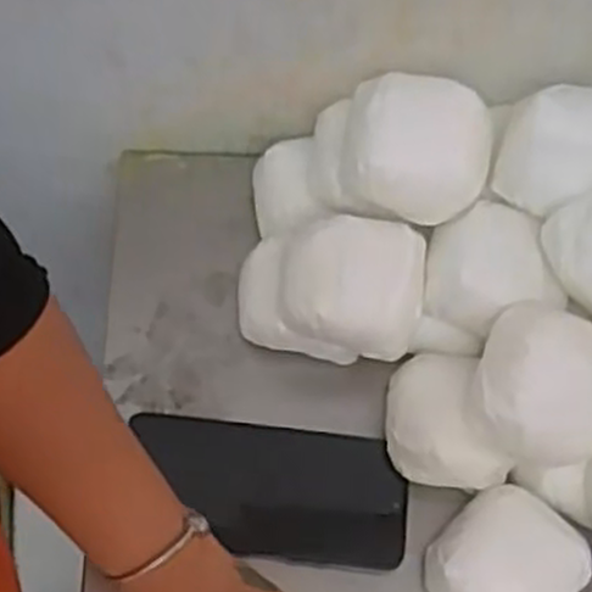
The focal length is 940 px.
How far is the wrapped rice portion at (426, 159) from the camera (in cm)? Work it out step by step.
Opposite edges: (418, 74), (418, 225)
Physical span ≈ 8.6 cm
Span in pixels = 225 − 74 = 151 px
Distance = focal length × physical span ÷ span in pixels = 940 × 8.6 ÷ 151 = 53.5 cm
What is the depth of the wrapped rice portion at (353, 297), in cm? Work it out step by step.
Opposite edges: (358, 217), (358, 355)
Physical span ≈ 8.1 cm
Span in pixels = 355 − 217 = 138 px
Distance = focal length × physical span ÷ span in pixels = 940 × 8.1 ÷ 138 = 55.2 cm
